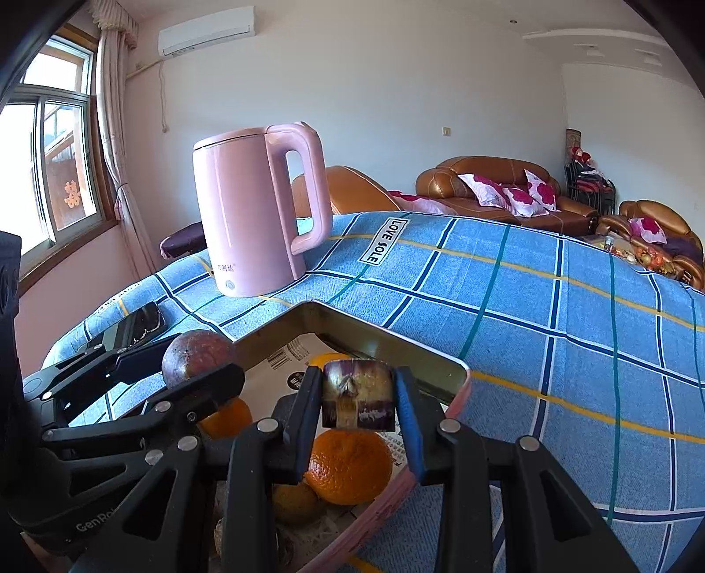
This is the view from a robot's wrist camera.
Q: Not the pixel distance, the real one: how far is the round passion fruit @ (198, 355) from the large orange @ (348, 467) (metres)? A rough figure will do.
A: About 0.09 m.
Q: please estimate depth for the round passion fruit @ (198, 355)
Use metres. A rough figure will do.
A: About 0.12 m.
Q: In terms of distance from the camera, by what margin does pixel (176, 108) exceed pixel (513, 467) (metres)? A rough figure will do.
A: About 1.28 m.
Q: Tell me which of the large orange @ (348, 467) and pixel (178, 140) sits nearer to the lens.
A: The large orange @ (348, 467).
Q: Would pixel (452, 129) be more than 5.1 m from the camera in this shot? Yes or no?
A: No.
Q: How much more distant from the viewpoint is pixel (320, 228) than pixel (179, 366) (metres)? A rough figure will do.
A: About 0.21 m.
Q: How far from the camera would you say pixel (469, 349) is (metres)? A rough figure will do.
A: About 0.22 m.
